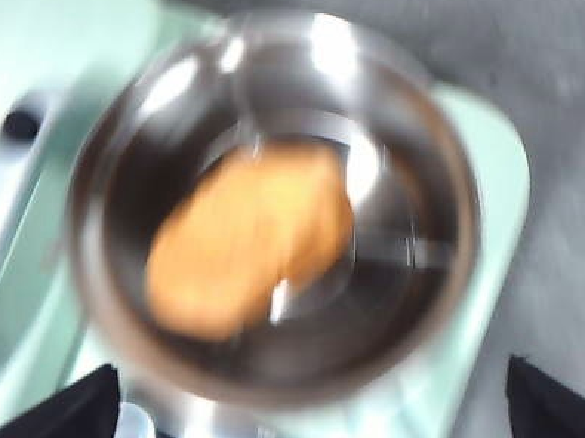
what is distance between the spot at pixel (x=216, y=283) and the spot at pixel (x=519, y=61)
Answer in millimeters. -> Just about 224 millimeters.
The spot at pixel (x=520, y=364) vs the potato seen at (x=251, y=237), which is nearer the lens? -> That would be the spot at pixel (x=520, y=364).
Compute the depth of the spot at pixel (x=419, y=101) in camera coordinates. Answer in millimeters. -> About 223 millimeters from the camera.
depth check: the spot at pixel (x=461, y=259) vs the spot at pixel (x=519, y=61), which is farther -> It's the spot at pixel (x=519, y=61).
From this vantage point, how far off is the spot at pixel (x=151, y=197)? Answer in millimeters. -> It's roughly 256 millimeters from the lens.
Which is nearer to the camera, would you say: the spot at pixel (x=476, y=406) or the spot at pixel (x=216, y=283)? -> It's the spot at pixel (x=216, y=283).
